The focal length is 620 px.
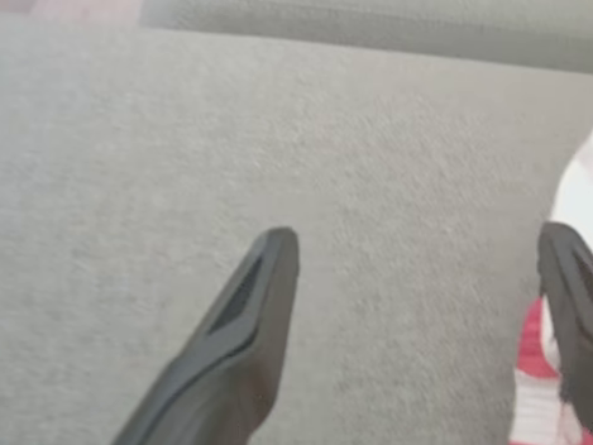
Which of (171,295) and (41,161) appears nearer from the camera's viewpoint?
(171,295)

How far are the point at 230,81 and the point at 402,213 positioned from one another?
13.7 cm

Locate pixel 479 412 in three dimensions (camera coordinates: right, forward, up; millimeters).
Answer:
(59, 196, -62)

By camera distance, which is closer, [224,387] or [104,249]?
[224,387]

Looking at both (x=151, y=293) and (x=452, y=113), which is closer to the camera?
(x=151, y=293)

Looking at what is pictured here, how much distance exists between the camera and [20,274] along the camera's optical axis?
0.230 m

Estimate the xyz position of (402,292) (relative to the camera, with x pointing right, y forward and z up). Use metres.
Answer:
(0.040, 0.231, -0.026)

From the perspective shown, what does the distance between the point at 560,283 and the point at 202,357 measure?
0.051 meters

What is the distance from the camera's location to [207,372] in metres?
0.081

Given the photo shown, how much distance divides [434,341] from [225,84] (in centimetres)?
19.5

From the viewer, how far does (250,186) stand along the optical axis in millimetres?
272

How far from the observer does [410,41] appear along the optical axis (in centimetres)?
56.3

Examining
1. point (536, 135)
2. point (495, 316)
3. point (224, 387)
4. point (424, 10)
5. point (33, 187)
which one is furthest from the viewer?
point (424, 10)

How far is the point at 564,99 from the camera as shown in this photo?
0.370 meters

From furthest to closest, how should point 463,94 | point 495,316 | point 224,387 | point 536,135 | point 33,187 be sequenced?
point 463,94 → point 536,135 → point 33,187 → point 495,316 → point 224,387

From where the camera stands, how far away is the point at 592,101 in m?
0.372

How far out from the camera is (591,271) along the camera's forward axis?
8.6 centimetres

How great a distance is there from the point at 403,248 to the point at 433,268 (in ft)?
0.050

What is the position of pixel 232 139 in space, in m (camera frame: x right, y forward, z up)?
(-0.029, 0.299, 0.039)

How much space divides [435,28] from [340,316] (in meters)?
0.420

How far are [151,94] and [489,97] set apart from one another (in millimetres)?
193

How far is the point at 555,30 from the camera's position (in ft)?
1.899

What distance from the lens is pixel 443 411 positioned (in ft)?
0.641
